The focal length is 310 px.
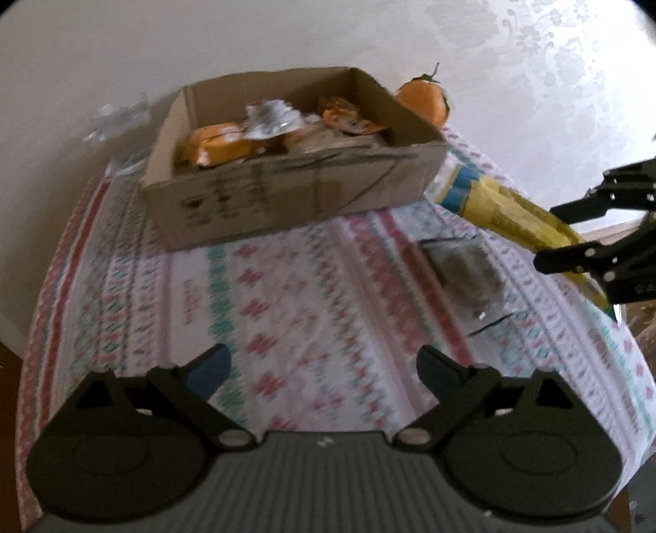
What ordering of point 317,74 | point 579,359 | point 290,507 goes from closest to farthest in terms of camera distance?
point 290,507 < point 579,359 < point 317,74

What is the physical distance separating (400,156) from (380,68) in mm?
283

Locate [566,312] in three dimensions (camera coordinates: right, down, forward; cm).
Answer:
(21.4, 3.2, 20.4)

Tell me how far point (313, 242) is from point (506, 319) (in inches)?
6.59

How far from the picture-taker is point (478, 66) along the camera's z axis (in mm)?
403

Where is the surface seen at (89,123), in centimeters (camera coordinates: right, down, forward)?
(-35.2, -23.0, 31.4)

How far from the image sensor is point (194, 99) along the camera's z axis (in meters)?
0.345

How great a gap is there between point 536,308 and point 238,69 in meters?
0.452

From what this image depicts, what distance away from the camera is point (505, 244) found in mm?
255

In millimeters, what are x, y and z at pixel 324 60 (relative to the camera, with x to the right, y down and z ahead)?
(1, -313, 363)

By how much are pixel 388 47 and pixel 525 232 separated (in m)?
0.374

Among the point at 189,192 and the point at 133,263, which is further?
the point at 133,263

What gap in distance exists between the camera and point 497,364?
0.588 ft

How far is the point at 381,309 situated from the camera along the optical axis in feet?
0.686

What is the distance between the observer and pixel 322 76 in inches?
14.60

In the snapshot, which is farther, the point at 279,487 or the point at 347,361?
the point at 347,361

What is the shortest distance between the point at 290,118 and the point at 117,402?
1.009 ft

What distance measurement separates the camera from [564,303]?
0.690ft

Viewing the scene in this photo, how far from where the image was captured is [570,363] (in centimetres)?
17.4

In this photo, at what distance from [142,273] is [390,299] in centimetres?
20.4

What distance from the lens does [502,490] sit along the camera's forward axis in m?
0.038

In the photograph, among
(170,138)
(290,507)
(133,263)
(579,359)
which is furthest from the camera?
(170,138)

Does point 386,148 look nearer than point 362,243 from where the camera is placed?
Yes
